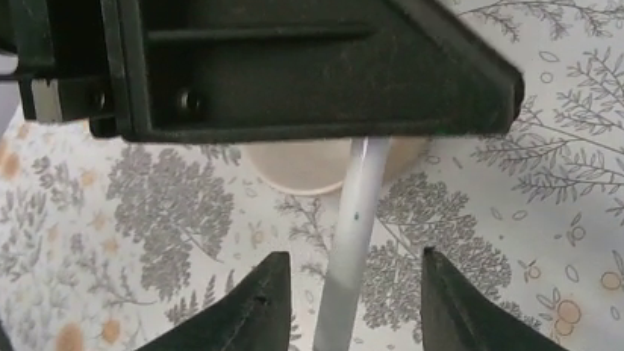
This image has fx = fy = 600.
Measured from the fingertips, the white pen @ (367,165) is 25 mm away.
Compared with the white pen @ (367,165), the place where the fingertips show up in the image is lower.
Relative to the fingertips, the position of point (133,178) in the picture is higher.
